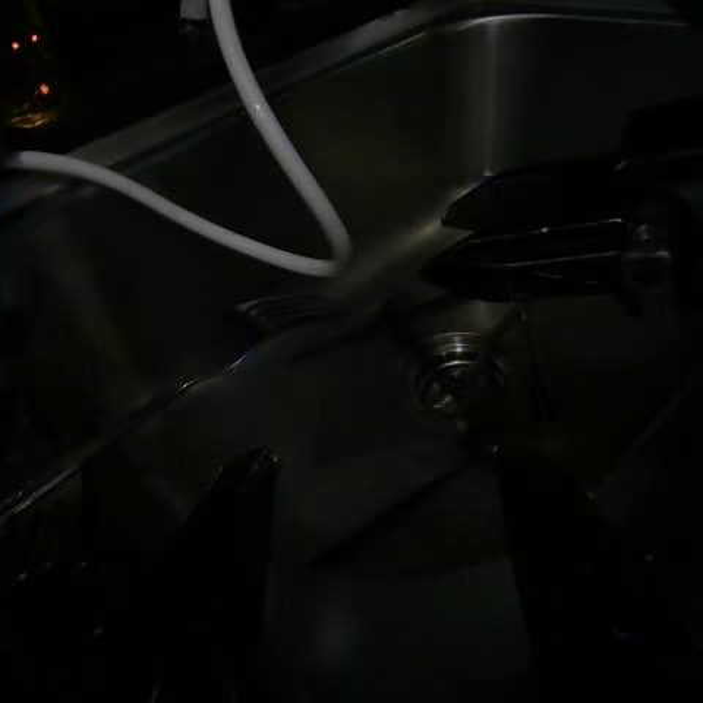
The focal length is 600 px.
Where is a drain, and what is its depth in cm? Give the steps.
Pixel: (459, 372)
Endpoints: (413, 396), (492, 354)
Span in the image = sqrt((492 - 413)^2 + (396 - 354)^2) = 89 px
Actual span: about 7.7 cm
Distance = focal length * actual span / span in the image = 600 * 7.7 / 89 = 51.9 cm
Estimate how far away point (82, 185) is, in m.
0.375
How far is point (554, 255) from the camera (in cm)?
17.7
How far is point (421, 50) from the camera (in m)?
0.512
